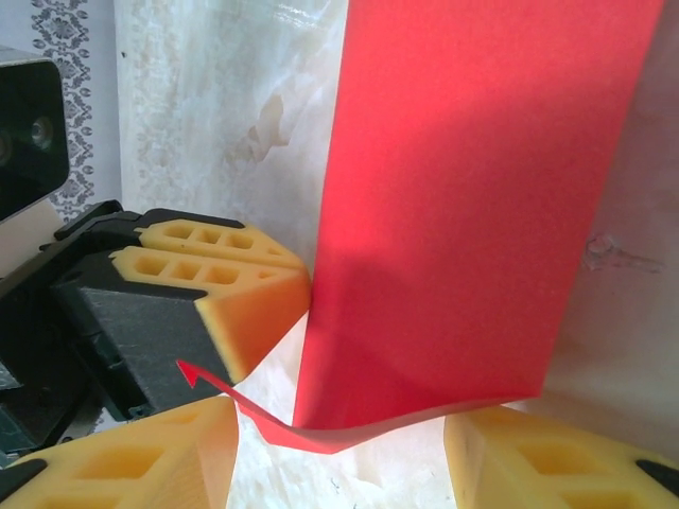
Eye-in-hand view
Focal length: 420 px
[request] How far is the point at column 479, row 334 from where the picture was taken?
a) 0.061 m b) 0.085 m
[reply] b
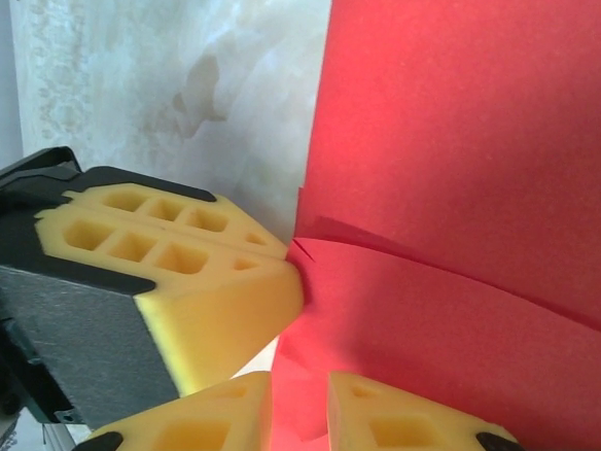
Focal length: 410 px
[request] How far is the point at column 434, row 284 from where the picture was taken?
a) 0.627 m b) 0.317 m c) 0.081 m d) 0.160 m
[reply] c
